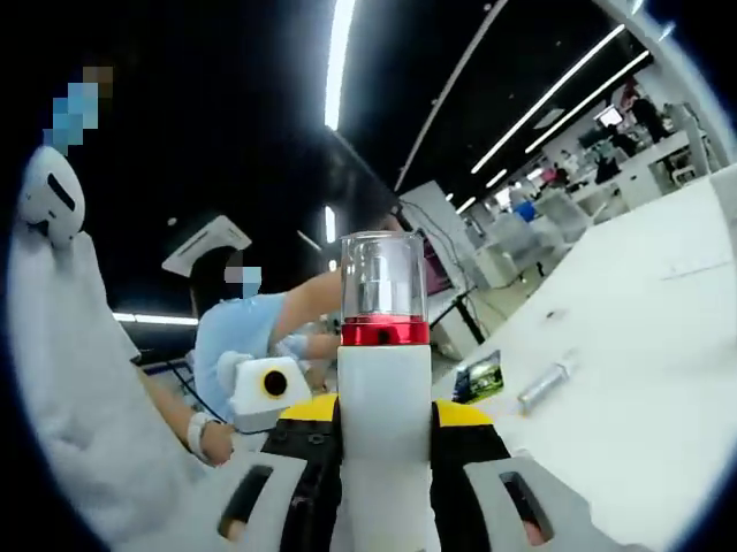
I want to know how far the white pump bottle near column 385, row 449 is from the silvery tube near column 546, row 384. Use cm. 31 cm
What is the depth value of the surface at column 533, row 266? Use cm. 239 cm
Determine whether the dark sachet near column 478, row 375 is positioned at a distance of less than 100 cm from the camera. Yes
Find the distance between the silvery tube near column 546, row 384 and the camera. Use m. 0.27 m
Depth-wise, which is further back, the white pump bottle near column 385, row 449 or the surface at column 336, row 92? The surface at column 336, row 92
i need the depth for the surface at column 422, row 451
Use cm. 8 cm
